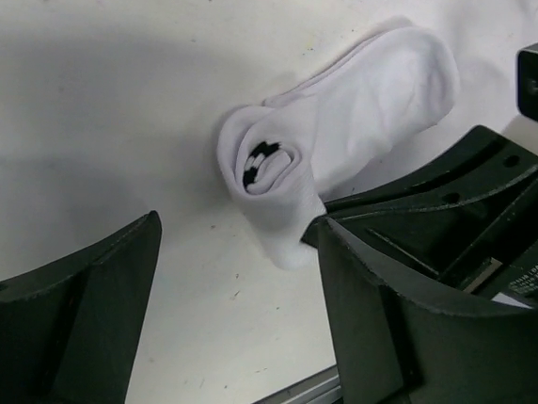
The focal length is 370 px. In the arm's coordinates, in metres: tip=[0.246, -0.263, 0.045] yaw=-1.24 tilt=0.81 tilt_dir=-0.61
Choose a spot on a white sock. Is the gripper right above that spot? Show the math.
White sock: pixel (286, 150)
Going straight down, the gripper lands at: (190, 192)
Gap right in the picture ≈ 0.045 m
Gap up in the picture ≈ 0.015 m
Picture right, in the arm's axes = (cos(yaw), sin(yaw)) = (cos(-1.24), sin(-1.24)) = (0.325, -0.946)
Picture up, in the arm's axes = (-sin(yaw), cos(yaw)) = (0.946, 0.325)
Move = gap right * picture right + gap up * picture up = 0.045 * (0.325, -0.946) + 0.015 * (0.946, 0.325) = (0.029, -0.038) m
New position = tip + move = (0.246, -0.263) + (0.029, -0.038) = (0.275, -0.301) m
Length of the move = sqrt(0.029^2 + (-0.038)^2) = 0.048 m
Lined up (within 0.02 m)? 0.048 >= 0.02, so no
